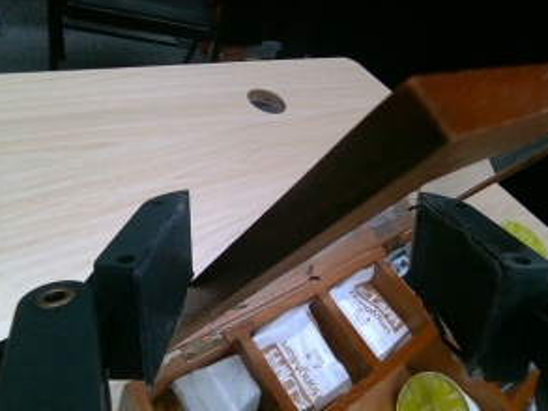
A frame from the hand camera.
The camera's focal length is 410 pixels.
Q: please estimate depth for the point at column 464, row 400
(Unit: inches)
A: 9.7 inches.
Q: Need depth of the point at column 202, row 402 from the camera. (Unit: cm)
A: 20.0 centimeters.
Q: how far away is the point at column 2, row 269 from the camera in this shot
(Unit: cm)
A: 25.4 centimeters.
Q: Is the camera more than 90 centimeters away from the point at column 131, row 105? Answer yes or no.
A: No.
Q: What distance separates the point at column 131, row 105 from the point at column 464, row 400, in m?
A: 0.375 meters.
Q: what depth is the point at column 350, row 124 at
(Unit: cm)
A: 53.0 centimeters.
